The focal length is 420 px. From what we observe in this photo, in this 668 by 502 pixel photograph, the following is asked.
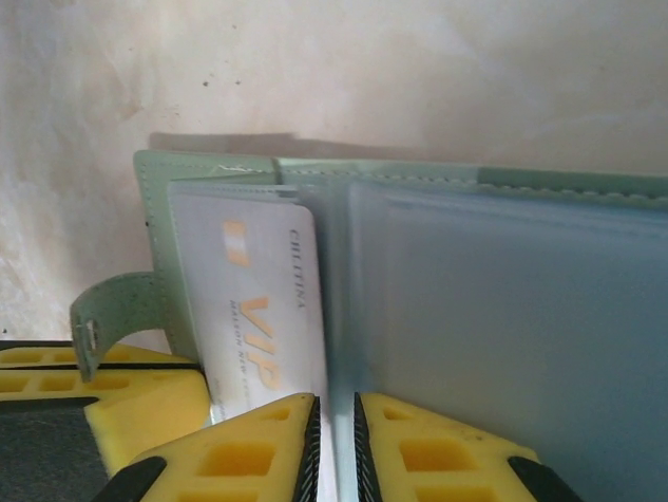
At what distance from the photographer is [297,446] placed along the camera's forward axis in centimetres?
6.8

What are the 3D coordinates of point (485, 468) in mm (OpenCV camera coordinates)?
(22, 32, 60)

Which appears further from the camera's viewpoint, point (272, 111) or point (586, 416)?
point (272, 111)

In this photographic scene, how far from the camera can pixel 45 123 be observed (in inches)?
6.66

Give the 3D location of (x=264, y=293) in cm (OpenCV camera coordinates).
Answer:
(-1.7, 1.0, 10.2)

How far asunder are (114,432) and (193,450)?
49 millimetres

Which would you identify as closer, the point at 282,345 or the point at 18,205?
the point at 282,345

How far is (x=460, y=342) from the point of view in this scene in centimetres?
7.8

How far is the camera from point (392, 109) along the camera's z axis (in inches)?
3.10

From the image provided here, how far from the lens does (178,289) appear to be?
0.429ft

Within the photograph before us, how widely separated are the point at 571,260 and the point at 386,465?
43 millimetres

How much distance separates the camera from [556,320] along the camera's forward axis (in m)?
0.07

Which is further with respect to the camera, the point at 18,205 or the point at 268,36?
the point at 18,205

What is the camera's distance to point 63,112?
158mm

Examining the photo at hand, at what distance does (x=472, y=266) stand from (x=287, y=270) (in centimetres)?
4.1

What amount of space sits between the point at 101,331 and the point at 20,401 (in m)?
0.03

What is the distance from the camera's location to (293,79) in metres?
0.09

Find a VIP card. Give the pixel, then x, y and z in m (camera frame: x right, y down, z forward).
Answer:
[256,315], at (-0.020, 0.016, 0.106)
